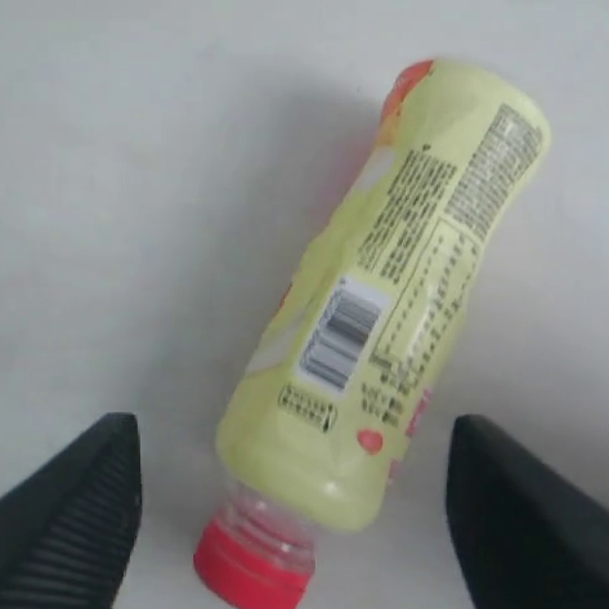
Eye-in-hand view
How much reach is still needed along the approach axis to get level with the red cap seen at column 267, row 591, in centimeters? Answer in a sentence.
The approach-axis offset between the TCP and the red cap seen at column 267, row 591 is 6.1 centimeters.
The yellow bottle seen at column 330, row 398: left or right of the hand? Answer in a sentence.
Relative to the gripper, the yellow bottle seen at column 330, row 398 is on the right.
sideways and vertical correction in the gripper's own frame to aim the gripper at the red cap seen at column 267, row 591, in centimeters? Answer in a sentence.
The alignment correction needed for the red cap seen at column 267, row 591 in the gripper frame is 0.9 centimeters to the left and 9.4 centimeters down.
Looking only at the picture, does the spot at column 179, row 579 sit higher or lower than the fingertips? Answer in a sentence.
The spot at column 179, row 579 is lower in the picture.
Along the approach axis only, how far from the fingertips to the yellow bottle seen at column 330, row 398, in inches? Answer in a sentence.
In the pointing direction, the distance still to close between the jaws and the yellow bottle seen at column 330, row 398 is 3.3 inches.
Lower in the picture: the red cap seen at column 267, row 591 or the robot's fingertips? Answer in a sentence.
The red cap seen at column 267, row 591 is lower in the picture.
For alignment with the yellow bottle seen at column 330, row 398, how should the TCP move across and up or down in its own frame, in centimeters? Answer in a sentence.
In the gripper's frame, pointing the fingers straight at the yellow bottle seen at column 330, row 398 calls for a shift of 1.2 centimeters to the right and 3.6 centimeters down.
